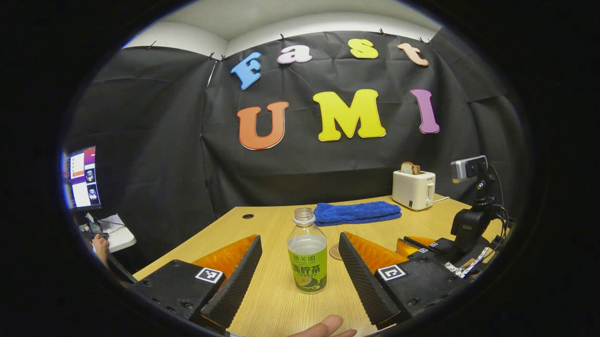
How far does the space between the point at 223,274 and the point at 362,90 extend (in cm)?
88.5

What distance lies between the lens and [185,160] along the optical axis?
68.7 cm

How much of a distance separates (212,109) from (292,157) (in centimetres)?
63.1

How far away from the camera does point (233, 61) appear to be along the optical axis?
2.753 feet

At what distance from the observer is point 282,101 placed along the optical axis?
746mm

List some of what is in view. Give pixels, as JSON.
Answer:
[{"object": "water bottle", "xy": [307, 252]}, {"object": "worktop", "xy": [279, 306]}]

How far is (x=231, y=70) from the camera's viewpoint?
32.76 inches

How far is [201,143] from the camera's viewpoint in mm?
776

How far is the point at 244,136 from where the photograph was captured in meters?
0.772

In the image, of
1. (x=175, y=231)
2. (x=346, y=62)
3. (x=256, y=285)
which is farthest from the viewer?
(x=346, y=62)

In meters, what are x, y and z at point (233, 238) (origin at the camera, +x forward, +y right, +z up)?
(0.421, -0.213, -0.256)

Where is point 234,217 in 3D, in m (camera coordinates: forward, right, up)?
(0.612, -0.289, -0.244)

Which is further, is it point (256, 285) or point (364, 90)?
point (364, 90)

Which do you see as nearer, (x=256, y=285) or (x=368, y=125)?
(x=256, y=285)

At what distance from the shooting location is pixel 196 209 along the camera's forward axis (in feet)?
2.271

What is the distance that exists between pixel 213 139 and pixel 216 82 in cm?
52.4

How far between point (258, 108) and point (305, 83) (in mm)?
295

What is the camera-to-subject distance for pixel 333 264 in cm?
27.9
